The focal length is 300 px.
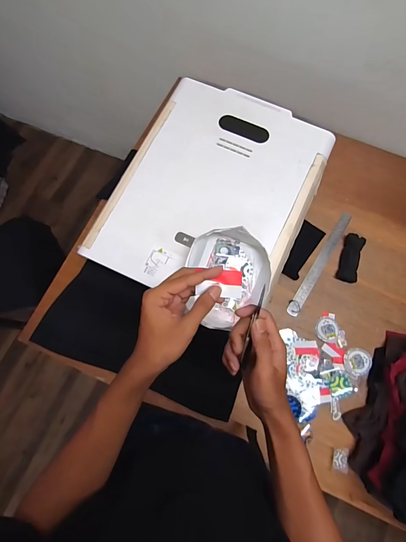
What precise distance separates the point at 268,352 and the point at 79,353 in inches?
21.15

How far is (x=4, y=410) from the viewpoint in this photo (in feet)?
4.793

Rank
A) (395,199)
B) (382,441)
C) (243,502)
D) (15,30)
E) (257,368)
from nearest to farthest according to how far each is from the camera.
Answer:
(257,368) < (243,502) < (382,441) < (395,199) < (15,30)

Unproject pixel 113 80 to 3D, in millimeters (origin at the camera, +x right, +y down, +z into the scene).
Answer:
(-574, -1233, 1947)

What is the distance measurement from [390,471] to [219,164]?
0.703 m

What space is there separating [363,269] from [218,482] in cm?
58.8

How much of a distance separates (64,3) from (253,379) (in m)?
2.220

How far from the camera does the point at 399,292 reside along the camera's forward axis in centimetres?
76.7

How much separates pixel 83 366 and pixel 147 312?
0.494m

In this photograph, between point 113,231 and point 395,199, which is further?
point 395,199

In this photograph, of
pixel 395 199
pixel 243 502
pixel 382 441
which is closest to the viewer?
pixel 243 502

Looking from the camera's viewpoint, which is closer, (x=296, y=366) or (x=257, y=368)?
(x=257, y=368)

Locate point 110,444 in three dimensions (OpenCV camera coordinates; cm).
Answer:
(-11.0, 20.5, 37.1)

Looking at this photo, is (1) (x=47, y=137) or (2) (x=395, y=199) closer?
(2) (x=395, y=199)

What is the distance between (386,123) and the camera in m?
0.906

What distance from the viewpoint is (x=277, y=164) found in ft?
2.202

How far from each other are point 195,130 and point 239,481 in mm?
727

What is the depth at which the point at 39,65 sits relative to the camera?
182.8cm

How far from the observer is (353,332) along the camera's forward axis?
2.449 ft

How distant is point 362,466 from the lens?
643 millimetres

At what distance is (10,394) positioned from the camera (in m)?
1.470

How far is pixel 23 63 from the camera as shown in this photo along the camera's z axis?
1.799 metres

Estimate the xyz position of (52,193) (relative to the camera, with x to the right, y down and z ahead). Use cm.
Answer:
(-88.5, -46.0, 180.8)
